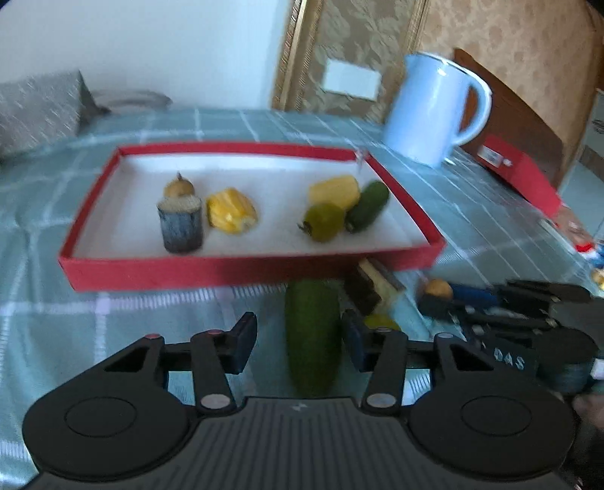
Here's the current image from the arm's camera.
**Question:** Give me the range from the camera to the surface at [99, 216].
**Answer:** around 0.205 m

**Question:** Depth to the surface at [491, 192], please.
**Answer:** around 0.524 m

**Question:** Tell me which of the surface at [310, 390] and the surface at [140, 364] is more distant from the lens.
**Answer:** the surface at [310, 390]

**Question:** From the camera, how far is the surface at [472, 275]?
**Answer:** around 0.271 m

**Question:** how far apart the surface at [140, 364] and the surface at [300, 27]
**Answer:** around 0.710 m

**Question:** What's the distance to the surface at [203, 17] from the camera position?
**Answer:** around 0.482 m

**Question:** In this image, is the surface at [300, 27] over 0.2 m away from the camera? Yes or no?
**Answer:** yes

